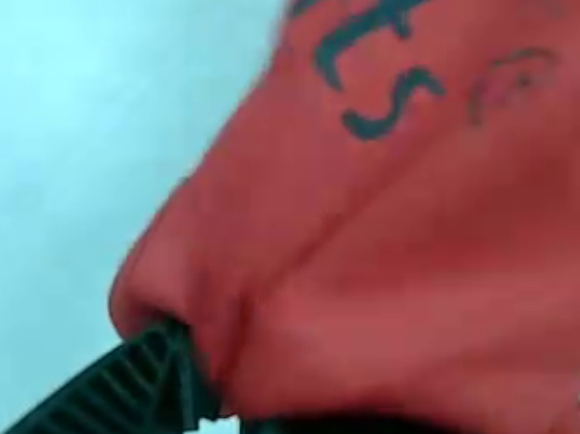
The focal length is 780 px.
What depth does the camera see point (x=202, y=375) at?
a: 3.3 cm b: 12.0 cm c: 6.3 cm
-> b
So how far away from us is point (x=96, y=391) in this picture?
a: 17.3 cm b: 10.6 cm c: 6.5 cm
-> b
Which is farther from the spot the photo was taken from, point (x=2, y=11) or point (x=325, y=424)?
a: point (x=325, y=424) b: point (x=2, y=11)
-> b
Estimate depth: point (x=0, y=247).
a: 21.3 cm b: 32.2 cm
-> b
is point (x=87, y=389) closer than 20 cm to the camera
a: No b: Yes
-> b
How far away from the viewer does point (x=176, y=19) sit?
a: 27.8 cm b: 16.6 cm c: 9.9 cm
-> a
